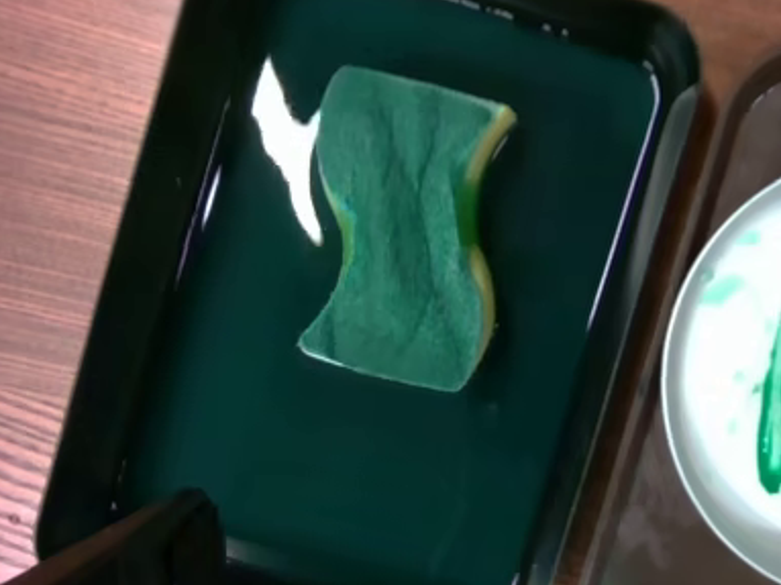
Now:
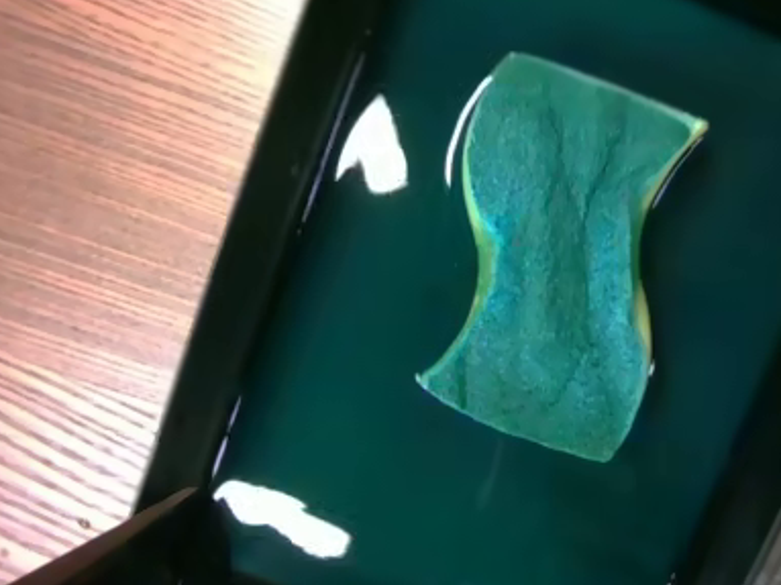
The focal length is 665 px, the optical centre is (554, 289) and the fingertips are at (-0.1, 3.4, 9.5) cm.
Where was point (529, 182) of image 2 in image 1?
[367, 164]
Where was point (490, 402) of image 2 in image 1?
[355, 351]
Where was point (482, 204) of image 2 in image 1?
[333, 187]
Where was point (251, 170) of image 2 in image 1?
[135, 184]
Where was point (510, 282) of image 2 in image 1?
[363, 249]
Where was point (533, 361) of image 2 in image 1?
[385, 311]
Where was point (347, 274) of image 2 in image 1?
[236, 264]
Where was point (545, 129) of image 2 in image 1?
[377, 122]
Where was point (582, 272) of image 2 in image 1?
[422, 236]
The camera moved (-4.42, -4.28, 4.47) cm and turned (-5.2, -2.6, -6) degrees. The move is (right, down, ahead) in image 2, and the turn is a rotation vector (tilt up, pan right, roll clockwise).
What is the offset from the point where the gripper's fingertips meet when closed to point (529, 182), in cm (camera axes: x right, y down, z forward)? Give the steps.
Match in image 1: (367, 164)
Lens distortion: small
With the camera's turn undone = (367, 164) rotated by (5.2, 2.6, 6) degrees = (413, 84)
Parallax in x = 413 − 529 = -116 px
Pixels from centre = 413 − 554 = -141 px
Depth = (focal length × move right − pixels from centre × move ahead) / parallax = (665 × (-4.42) − (-141) × 4.47) / (-116) = (-2939.3 − (-630.27)) / (-116) = -2309.03 / (-116) = 19.9 cm
Right of the camera = (x − centre x) × depth / focal length = (529 − 554) × 19.9 / 665 = -0.7 cm
Down from the camera = (y − centre y) × depth / focal length = (182 − 289) × 19.9 / 665 = -3.2 cm
Offset = (right, down, depth) − fingertips = (-0.7, -3.2, 19.9) − (-0.1, 3.4, 9.5) = (-0.6, -6.6, 10.4) cm
Between the fingers? no
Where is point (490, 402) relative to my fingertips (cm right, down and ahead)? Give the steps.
Match in image 1: (355, 351)
Lens distortion: small
With the camera's turn undone = (355, 351) rotated by (5.2, 2.6, 6) degrees = (386, 271)
Parallax in y = 271 − 402 = -131 px
Pixels from centre = 271 − 289 = -18 px
Depth = (focal length × move down − pixels from centre × move ahead) / parallax = (665 × (-4.28) − (-18) × 4.47) / (-131) = (-2846.2 − (-80.46)) / (-131) = -2765.74 / (-131) = 21.1 cm
Right of the camera = (x − centre x) × depth / focal length = (490 − 554) × 21.1 / 665 = -2.0 cm
Down from the camera = (y − centre y) × depth / focal length = (402 − 289) × 21.1 / 665 = 3.6 cm
Offset = (right, down, depth) − fingertips = (-2.0, 3.6, 21.1) − (-0.1, 3.4, 9.5) = (-1.9, 0.2, 11.6) cm
Between the fingers? no
